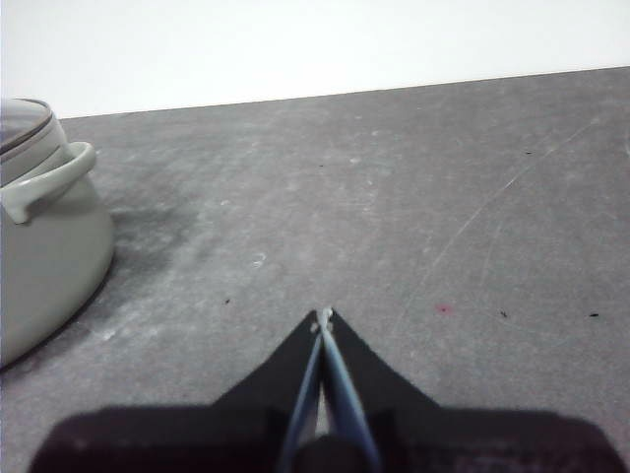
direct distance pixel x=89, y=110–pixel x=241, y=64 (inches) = 13.3
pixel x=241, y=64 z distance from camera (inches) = 30.2
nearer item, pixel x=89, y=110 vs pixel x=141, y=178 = pixel x=141, y=178
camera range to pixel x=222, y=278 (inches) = 14.3
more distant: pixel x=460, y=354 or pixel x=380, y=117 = pixel x=380, y=117
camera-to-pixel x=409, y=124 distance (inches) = 23.2
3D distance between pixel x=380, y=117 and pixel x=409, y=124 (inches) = 2.1
